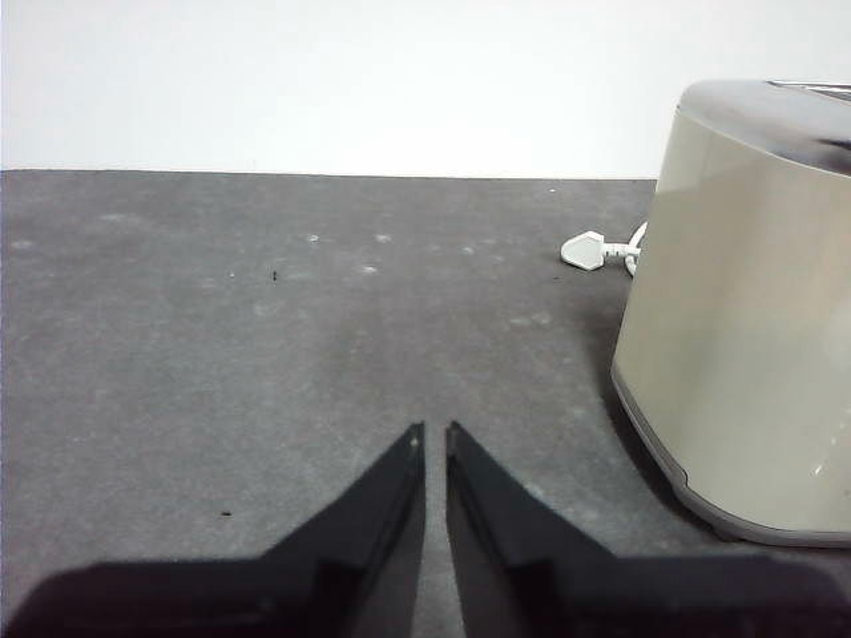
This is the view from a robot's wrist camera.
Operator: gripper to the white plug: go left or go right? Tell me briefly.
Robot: Easy: right.
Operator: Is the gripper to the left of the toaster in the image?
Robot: yes
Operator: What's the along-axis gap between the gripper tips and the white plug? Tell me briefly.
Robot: Roughly 41.7 centimeters.
